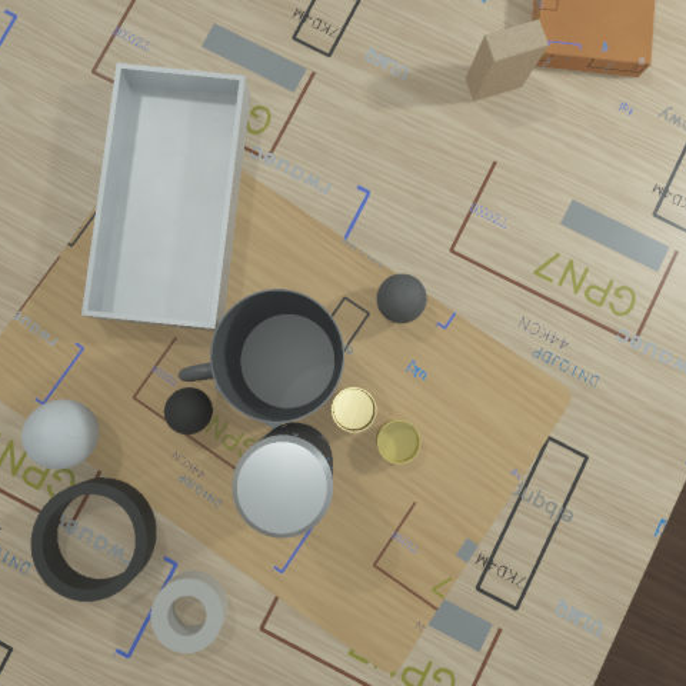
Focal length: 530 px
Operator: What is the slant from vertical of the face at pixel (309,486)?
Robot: 90°
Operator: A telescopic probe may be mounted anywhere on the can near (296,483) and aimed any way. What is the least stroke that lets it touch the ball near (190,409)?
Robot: 2 in
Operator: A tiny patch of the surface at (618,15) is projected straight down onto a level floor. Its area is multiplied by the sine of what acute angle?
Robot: 90°
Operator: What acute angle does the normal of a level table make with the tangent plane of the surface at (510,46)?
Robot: 89°
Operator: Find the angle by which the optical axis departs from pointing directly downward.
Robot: 5°
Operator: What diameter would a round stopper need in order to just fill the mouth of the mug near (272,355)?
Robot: 4 in
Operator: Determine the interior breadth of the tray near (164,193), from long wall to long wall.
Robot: 4 in
